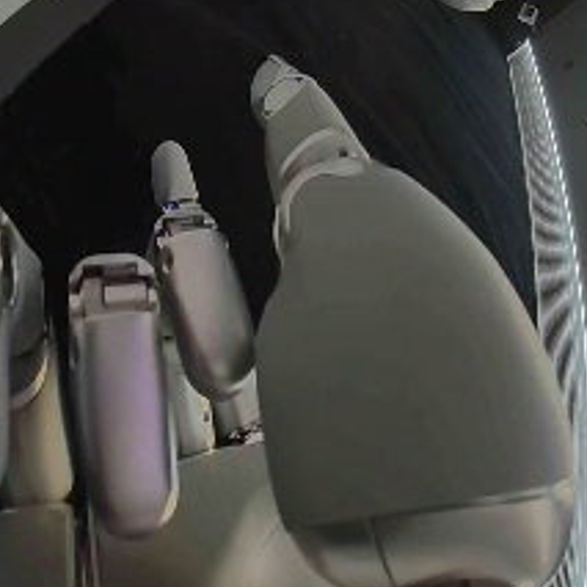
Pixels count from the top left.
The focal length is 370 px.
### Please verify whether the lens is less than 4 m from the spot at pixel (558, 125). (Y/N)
Y

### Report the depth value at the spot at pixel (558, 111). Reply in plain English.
Roughly 1.73 m.

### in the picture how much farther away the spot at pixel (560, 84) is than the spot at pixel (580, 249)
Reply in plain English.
Close to 0.42 m.

